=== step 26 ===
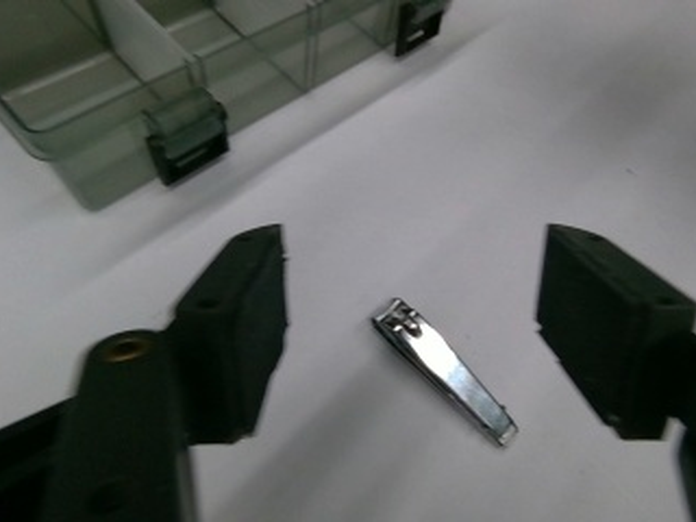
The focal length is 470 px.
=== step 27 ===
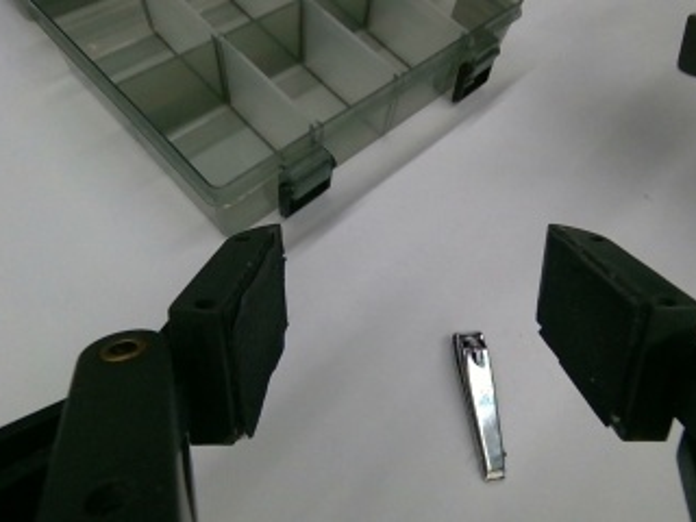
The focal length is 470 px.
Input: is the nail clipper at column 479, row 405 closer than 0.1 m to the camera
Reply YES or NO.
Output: NO.
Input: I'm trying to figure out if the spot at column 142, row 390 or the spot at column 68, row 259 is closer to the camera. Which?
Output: spot at column 142, row 390
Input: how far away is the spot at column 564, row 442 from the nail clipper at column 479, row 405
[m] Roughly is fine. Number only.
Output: 0.04
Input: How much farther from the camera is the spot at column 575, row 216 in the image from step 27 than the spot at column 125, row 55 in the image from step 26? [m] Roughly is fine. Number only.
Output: 0.04
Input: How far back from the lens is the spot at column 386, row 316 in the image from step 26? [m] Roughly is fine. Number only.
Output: 0.15
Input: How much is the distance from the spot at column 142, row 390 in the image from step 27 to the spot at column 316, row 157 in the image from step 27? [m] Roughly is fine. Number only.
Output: 0.14
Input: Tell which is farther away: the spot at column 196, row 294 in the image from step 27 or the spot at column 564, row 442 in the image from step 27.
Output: spot at column 564, row 442 in the image from step 27
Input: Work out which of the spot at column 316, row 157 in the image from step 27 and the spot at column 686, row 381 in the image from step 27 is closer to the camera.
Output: spot at column 686, row 381 in the image from step 27
